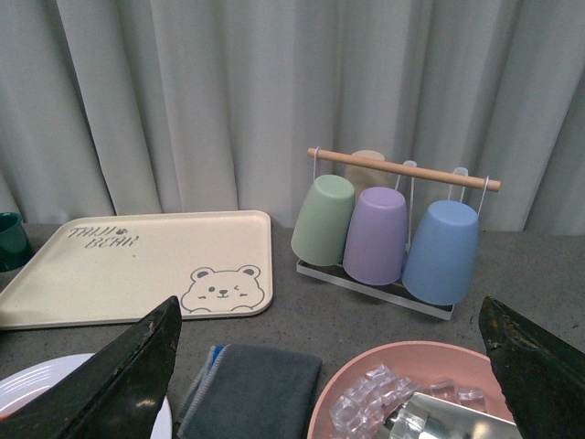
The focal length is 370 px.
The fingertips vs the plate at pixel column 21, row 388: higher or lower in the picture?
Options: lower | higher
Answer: higher
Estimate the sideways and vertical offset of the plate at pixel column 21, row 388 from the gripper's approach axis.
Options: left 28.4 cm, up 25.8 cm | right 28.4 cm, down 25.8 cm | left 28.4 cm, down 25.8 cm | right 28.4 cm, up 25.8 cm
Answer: left 28.4 cm, down 25.8 cm
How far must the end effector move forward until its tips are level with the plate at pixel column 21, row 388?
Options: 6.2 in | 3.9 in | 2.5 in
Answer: 6.2 in
